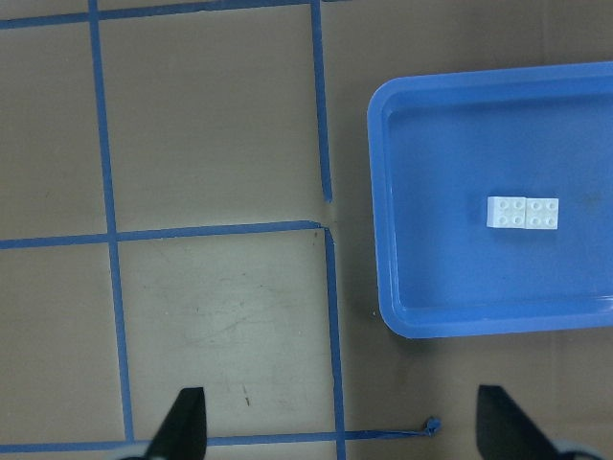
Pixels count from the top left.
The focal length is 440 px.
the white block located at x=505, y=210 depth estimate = 46 cm
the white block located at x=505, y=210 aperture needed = 4 cm
